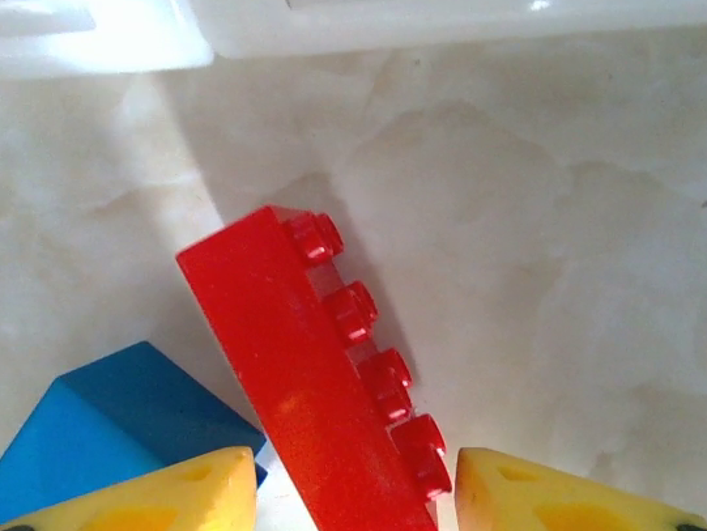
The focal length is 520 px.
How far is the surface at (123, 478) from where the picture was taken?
9.1 cm
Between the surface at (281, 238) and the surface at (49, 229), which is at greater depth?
The surface at (49, 229)
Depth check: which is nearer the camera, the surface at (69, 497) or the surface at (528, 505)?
The surface at (528, 505)
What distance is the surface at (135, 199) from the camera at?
12.1 cm
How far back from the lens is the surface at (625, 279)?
11.0 cm
